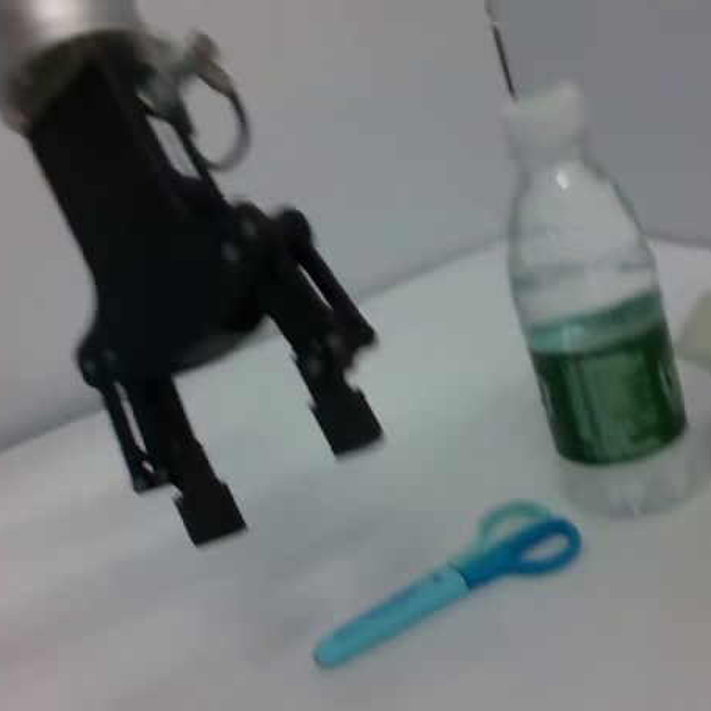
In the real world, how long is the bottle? approx. 18.0 cm
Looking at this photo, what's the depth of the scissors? approx. 43.0 cm
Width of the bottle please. approx. 5.7 cm
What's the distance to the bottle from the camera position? approx. 37.5 cm
